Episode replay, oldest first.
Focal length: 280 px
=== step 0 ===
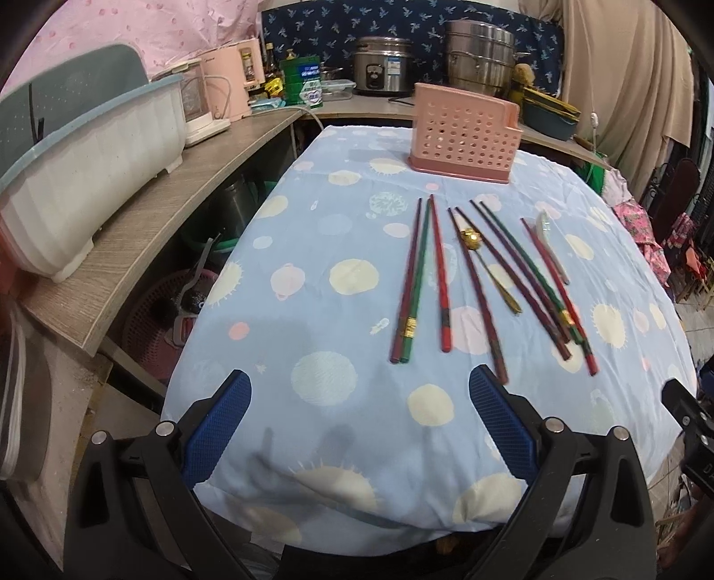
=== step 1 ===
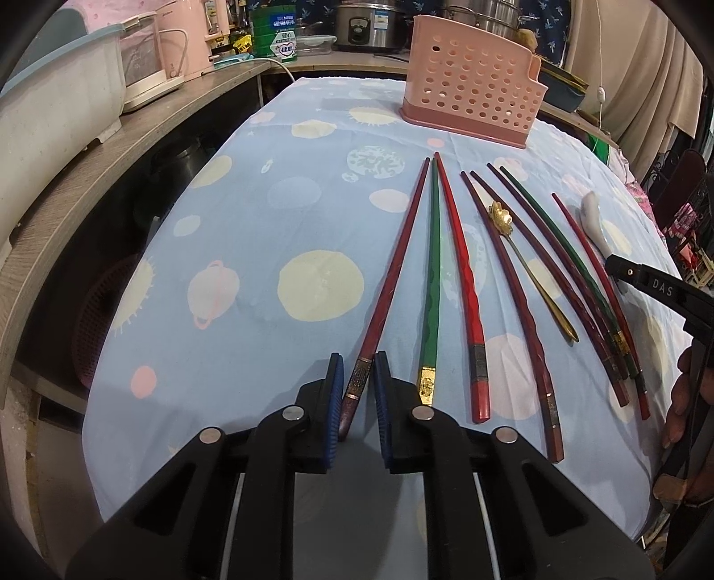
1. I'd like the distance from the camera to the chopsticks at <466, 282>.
Its depth is about 6.0 inches.
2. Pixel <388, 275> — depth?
6.1 inches, roughly.
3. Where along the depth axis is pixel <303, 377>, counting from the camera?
It's 4.7 inches away.
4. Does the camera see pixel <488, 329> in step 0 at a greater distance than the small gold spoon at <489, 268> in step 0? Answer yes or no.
No
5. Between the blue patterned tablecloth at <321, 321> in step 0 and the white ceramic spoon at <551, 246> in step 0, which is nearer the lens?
The blue patterned tablecloth sits closer.
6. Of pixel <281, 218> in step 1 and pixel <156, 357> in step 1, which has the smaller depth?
I'd say pixel <156, 357> in step 1.
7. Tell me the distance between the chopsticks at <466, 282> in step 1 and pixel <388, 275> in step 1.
Around 1.9 inches, point to point.
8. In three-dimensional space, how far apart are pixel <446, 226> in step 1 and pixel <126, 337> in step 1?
I'd say 8.9 inches.
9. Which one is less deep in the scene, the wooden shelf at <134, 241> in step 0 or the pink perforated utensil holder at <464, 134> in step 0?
Pretty sure it's the wooden shelf.
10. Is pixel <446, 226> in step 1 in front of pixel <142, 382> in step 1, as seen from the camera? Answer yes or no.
No
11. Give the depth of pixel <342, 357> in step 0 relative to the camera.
Around 8.1 inches.
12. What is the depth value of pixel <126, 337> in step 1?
4.8 inches or so.
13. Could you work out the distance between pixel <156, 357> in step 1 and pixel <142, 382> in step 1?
Close to 0.7 inches.
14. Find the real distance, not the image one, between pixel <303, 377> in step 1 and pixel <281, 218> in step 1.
Just about 4.3 inches.
